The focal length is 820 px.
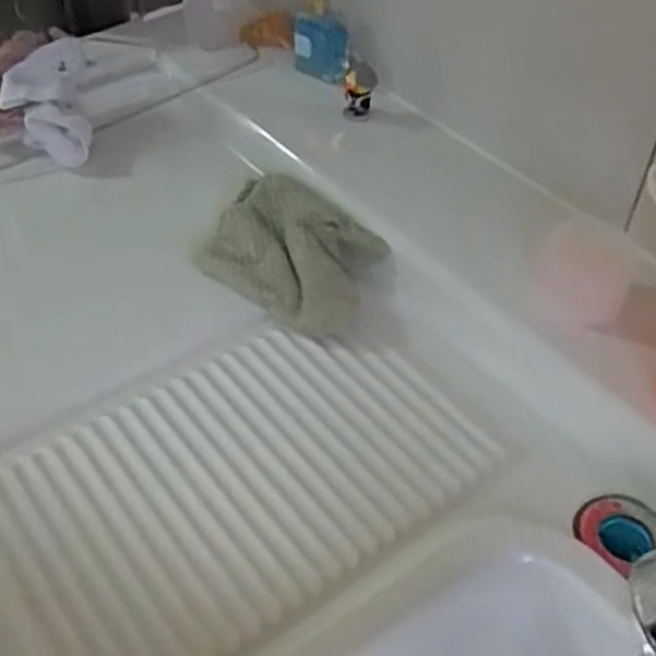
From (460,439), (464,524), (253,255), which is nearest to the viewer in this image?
(464,524)

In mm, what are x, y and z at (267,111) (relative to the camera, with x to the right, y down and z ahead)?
(-64, -227, 856)

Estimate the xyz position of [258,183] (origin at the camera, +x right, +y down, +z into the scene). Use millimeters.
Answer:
(-66, -135, 766)

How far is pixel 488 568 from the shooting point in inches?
20.11

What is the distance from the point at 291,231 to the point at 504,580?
33.2cm

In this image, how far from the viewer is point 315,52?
857mm

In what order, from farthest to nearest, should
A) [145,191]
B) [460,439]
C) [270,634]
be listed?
1. [145,191]
2. [460,439]
3. [270,634]

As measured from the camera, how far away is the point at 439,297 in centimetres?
66.6

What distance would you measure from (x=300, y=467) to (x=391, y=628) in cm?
13.1

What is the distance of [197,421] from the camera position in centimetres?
58.5

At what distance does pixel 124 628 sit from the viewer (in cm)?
48.4

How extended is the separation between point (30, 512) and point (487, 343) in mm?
357

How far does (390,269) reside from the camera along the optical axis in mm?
709

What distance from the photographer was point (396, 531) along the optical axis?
539 mm

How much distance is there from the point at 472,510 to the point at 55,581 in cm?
27.0

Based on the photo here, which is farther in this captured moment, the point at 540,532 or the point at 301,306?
the point at 301,306

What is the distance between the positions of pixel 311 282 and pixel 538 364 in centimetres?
18.8

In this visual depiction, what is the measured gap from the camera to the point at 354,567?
518mm

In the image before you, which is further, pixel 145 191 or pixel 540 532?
pixel 145 191

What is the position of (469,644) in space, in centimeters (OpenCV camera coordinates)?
(8.1, 18.2, 47.8)

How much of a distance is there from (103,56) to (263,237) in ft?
1.081

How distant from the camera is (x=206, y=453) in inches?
22.46

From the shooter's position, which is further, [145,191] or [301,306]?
[145,191]
